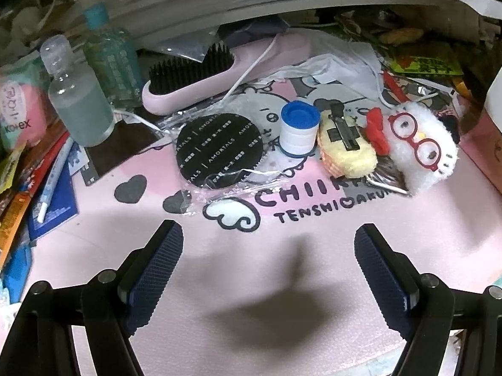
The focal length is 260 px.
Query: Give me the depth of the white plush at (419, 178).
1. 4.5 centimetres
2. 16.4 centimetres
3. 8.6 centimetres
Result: 2.
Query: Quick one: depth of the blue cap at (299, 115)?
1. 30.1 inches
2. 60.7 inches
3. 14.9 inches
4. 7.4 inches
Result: 4.
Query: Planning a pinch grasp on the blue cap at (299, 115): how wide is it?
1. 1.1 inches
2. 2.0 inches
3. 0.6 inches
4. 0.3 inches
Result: 1.
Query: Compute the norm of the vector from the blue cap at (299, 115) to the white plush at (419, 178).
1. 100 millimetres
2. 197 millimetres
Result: 1.
